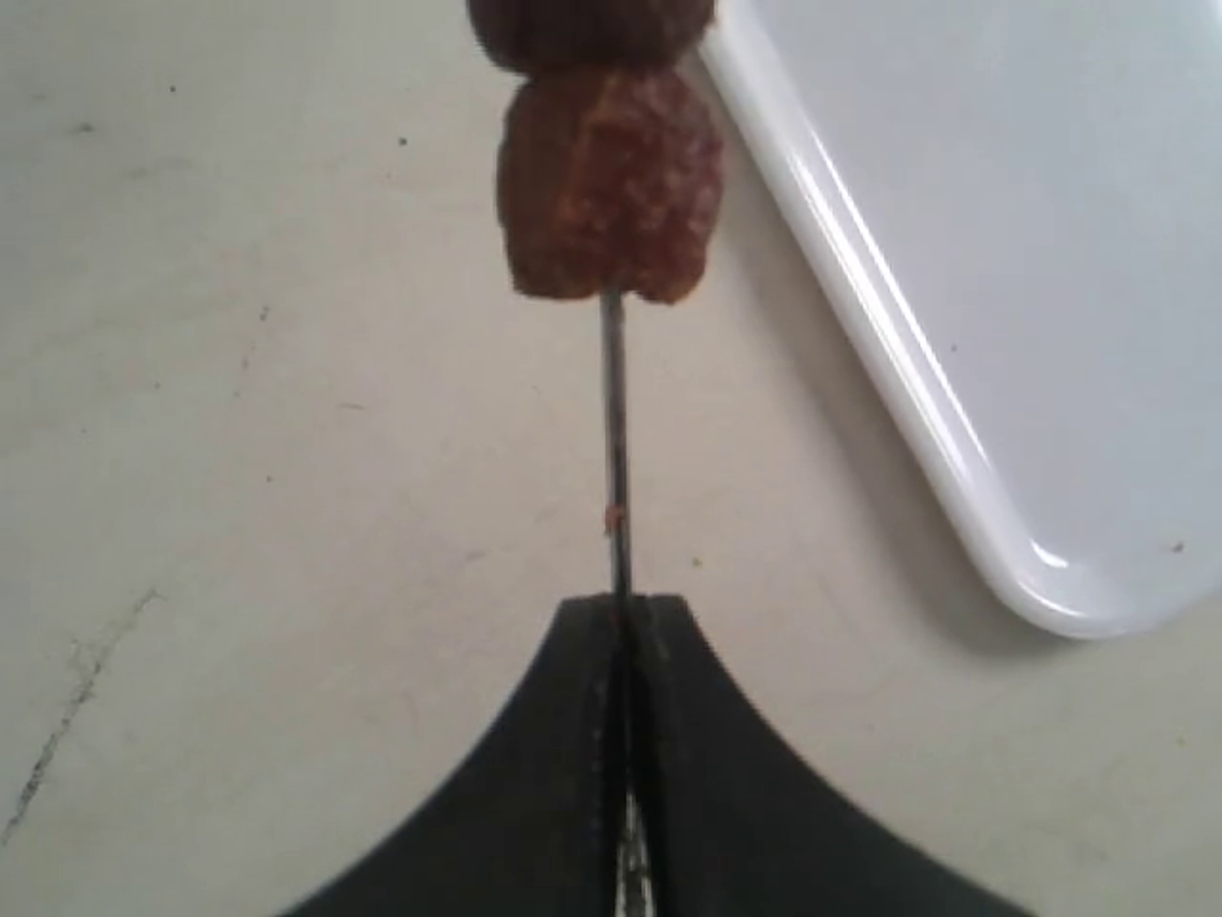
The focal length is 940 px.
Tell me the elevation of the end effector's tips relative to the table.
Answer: 10.7 cm
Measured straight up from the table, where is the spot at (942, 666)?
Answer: 0.0 cm
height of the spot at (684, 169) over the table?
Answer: 13.2 cm
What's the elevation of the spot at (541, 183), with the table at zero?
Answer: 13.0 cm
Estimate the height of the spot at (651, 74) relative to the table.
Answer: 13.3 cm
